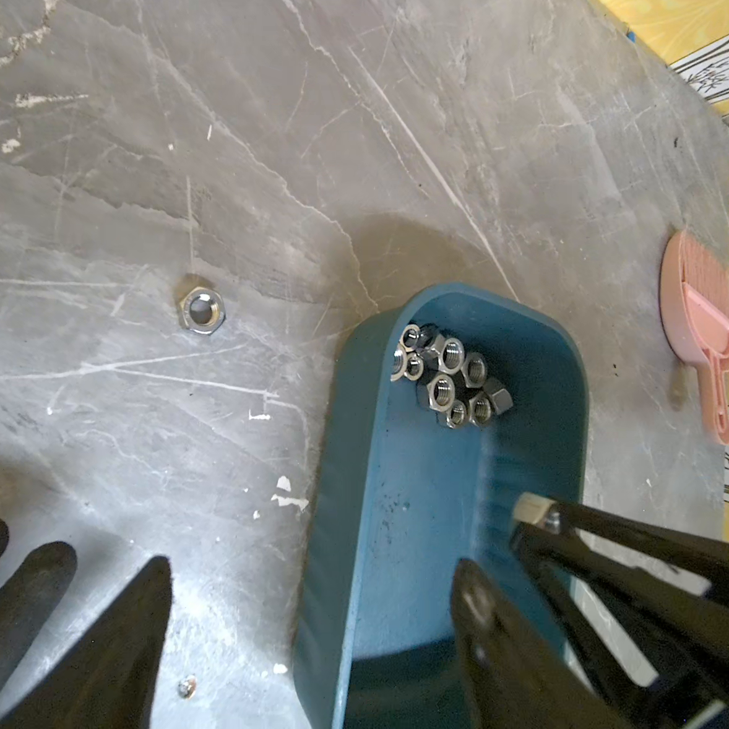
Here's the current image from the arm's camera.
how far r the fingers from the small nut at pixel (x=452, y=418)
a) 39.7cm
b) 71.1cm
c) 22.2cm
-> c
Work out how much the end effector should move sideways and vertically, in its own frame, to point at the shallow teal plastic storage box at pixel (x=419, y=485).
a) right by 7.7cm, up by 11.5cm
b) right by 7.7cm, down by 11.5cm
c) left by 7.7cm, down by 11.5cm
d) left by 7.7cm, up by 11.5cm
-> b
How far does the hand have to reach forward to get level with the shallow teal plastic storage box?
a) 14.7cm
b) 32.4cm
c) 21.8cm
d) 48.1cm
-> a
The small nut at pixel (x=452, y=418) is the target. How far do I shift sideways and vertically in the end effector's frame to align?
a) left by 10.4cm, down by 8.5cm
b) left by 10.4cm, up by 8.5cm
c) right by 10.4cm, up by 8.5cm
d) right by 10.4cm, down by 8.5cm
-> d
